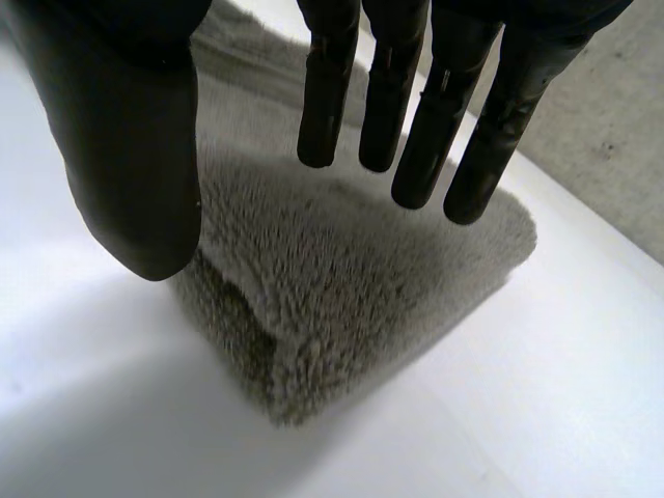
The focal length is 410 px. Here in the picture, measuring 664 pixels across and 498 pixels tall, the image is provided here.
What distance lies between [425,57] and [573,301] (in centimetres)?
49.9

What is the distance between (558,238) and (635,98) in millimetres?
246

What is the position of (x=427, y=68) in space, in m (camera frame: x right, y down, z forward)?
(0.171, -0.303, 0.697)

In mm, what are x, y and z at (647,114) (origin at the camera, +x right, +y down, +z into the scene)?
(414, -170, 524)

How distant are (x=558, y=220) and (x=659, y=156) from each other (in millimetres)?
178

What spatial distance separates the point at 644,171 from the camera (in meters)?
0.538

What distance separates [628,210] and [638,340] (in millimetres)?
262

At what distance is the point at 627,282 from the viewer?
452 millimetres

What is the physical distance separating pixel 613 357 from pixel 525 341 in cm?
10.0

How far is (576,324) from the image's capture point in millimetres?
345

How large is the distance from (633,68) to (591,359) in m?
0.421

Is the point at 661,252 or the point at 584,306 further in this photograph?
the point at 661,252

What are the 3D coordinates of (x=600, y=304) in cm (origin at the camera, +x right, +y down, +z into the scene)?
(25.9, 5.6, 38.6)

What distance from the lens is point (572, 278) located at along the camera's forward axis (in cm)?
39.8

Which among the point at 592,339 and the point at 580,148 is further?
the point at 580,148

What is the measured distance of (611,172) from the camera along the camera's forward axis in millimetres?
561

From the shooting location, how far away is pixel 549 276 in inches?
14.96

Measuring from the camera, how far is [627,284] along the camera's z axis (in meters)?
0.447

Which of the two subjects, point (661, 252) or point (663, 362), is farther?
point (661, 252)

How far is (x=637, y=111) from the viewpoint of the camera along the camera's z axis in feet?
1.738

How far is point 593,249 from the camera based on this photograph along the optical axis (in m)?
0.476
